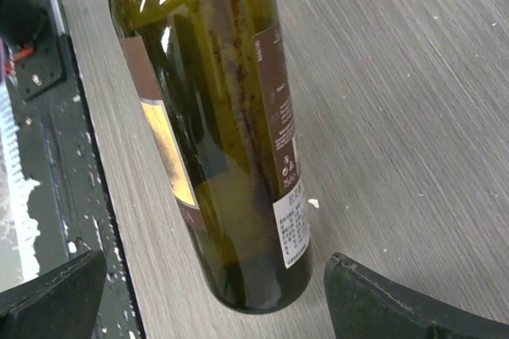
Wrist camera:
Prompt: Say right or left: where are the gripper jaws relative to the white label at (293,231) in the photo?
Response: Left

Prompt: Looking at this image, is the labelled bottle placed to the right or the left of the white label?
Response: Left

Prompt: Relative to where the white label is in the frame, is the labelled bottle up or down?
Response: Up

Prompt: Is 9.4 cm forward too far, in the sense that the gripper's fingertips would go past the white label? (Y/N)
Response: Y

